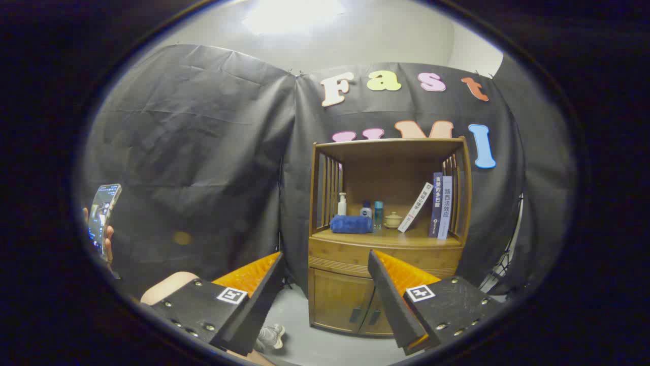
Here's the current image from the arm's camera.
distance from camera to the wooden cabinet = 54.6 centimetres
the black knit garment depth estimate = No black knit garment in view
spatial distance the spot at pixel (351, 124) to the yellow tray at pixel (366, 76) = Yellow tray not visible
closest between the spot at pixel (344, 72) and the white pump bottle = The white pump bottle
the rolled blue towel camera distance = 63.7 centimetres
